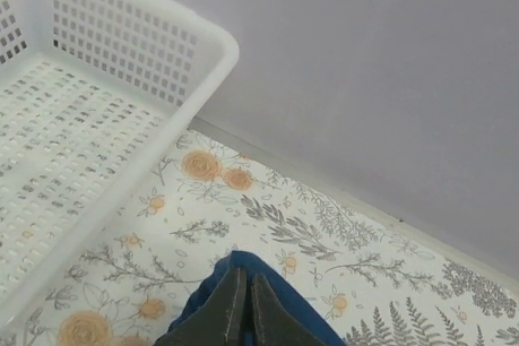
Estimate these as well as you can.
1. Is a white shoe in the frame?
no
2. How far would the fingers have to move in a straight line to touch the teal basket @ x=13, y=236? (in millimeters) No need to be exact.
not in view
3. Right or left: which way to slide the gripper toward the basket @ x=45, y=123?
left
